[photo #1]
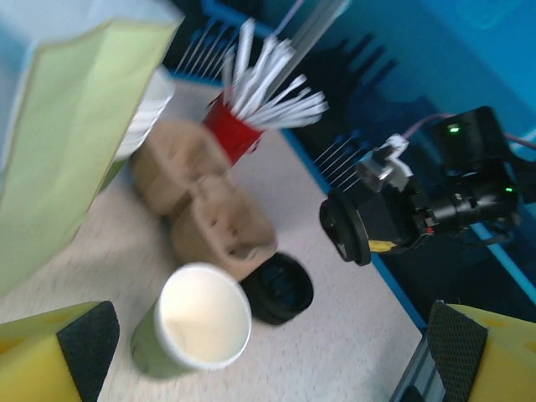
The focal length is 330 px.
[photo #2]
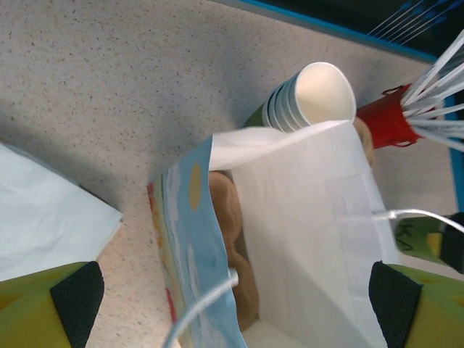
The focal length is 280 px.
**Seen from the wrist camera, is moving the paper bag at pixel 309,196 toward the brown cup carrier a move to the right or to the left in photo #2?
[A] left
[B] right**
A

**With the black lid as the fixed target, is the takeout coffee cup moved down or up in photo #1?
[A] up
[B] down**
A

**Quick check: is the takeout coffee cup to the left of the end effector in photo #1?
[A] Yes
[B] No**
A

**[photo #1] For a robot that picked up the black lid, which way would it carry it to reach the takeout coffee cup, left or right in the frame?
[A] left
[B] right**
A

